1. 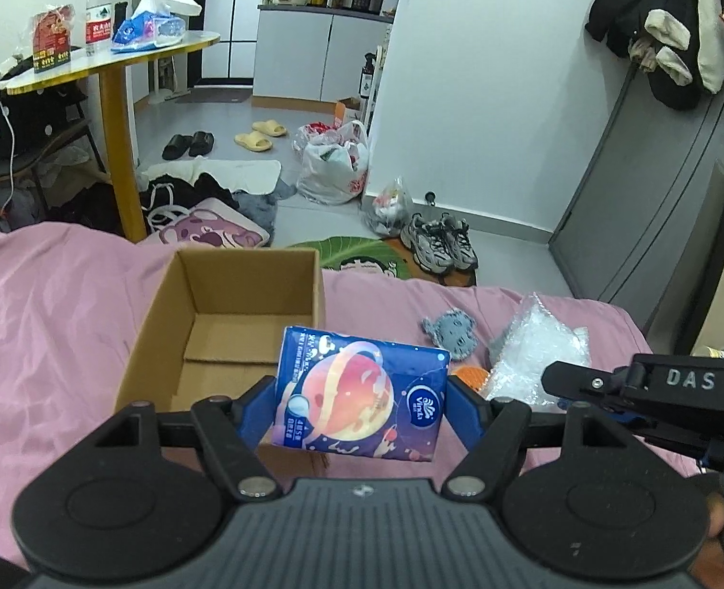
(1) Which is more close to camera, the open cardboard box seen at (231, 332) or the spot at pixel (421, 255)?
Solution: The open cardboard box seen at (231, 332)
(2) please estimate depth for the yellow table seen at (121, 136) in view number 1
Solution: Approx. 71.3 cm
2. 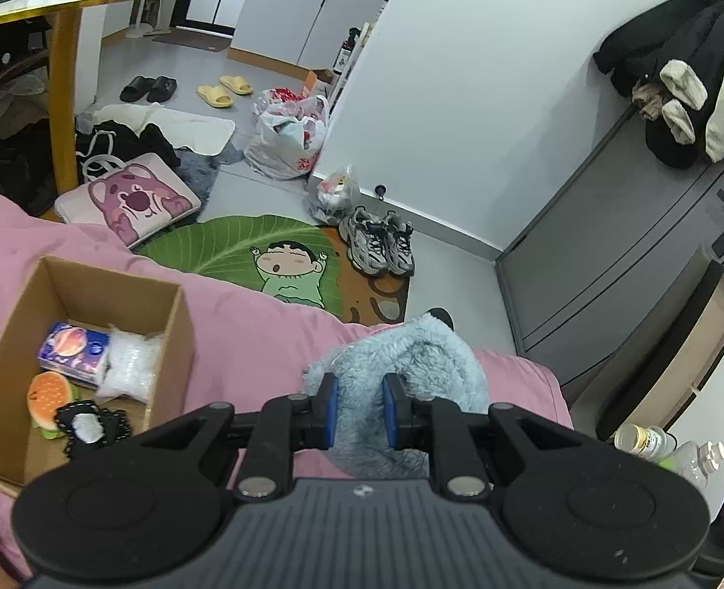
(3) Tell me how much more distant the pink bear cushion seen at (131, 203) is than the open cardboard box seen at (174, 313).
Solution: Approx. 57.2 cm
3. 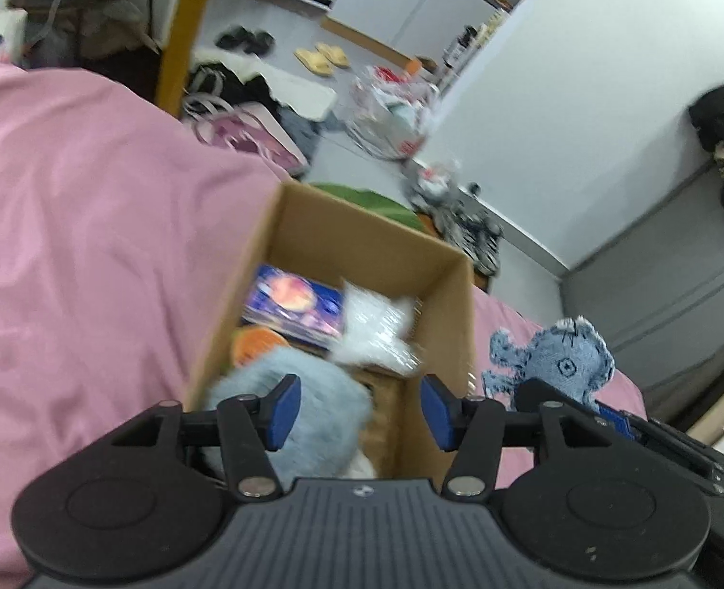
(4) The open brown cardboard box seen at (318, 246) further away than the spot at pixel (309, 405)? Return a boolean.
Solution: True
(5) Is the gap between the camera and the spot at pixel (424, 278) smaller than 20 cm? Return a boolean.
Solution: False
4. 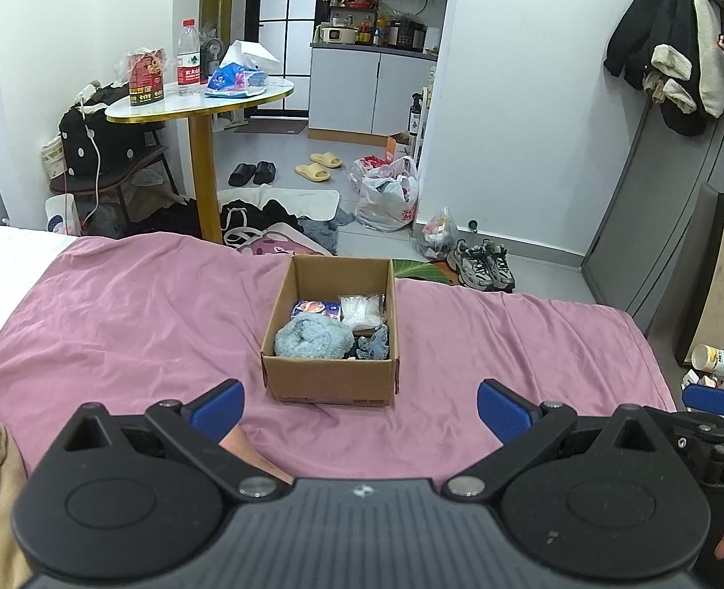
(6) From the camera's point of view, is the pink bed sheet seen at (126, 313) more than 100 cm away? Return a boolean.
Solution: False
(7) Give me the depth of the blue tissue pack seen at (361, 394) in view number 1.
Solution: Approx. 12.9 cm
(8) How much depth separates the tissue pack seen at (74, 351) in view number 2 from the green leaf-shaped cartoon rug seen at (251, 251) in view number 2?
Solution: Approx. 79.3 cm
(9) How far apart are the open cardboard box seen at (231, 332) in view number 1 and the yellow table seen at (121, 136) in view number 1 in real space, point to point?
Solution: Approx. 75.0 cm
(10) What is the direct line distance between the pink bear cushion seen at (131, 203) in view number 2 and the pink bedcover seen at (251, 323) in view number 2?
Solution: Approx. 73.6 cm
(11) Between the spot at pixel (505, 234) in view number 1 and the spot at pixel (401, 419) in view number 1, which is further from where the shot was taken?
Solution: The spot at pixel (505, 234) in view number 1
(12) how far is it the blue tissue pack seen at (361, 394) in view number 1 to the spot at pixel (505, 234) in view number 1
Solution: Approx. 156.5 cm
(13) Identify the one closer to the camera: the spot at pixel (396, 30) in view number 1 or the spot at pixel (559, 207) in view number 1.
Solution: The spot at pixel (396, 30) in view number 1
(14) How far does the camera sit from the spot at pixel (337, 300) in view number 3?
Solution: Approx. 28.5 cm
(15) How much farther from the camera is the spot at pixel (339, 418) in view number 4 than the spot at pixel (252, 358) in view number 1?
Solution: 7.2 cm
